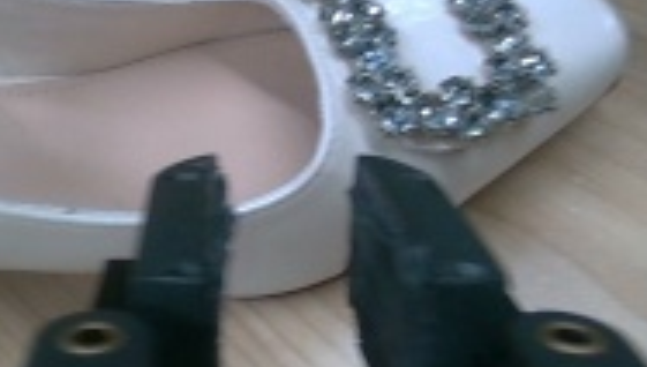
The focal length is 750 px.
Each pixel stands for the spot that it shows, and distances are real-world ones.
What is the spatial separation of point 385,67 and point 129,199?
0.069 meters

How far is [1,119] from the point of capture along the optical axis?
17.5 cm

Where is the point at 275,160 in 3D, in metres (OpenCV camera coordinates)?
(-0.012, -0.005, 0.177)

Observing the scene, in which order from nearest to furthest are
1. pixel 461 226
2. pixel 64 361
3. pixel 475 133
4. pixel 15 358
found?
pixel 64 361, pixel 461 226, pixel 475 133, pixel 15 358

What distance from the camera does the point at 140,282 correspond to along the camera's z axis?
7.4 centimetres

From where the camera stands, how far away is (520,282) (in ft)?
0.558

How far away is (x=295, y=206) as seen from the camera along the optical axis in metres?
0.140

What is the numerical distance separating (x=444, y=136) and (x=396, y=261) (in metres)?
0.067

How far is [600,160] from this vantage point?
0.183m

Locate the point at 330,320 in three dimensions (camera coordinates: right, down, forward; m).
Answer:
(0.001, 0.031, 0.171)

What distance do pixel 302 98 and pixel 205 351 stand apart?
11.1 cm

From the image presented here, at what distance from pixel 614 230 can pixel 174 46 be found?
0.112m

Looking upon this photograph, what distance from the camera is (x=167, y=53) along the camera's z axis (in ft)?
0.628

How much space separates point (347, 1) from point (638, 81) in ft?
0.262

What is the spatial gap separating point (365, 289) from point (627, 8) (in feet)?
0.467

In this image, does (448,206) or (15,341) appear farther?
(15,341)

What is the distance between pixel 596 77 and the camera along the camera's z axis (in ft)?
0.544

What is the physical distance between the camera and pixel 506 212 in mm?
179

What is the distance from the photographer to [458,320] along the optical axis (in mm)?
77

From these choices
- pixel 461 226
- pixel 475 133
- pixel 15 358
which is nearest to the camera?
pixel 461 226

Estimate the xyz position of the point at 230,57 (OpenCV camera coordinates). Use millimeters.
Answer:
(-24, -32, 189)

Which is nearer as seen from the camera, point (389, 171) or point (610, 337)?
point (610, 337)
